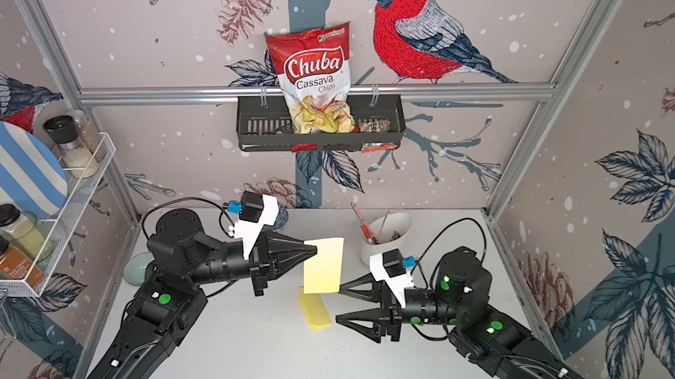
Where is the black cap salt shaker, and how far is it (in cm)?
(81, 165), 84.7 cm
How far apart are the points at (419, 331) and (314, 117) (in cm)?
53.0
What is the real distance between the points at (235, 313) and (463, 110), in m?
0.837
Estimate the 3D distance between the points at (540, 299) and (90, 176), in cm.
121.8
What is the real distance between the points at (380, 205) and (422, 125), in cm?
29.3
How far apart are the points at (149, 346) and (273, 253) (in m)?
0.200
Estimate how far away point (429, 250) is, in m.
0.561
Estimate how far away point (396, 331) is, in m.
0.587
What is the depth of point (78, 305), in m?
0.981
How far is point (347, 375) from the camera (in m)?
0.901
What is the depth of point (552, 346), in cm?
99.6
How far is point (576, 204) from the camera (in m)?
0.912
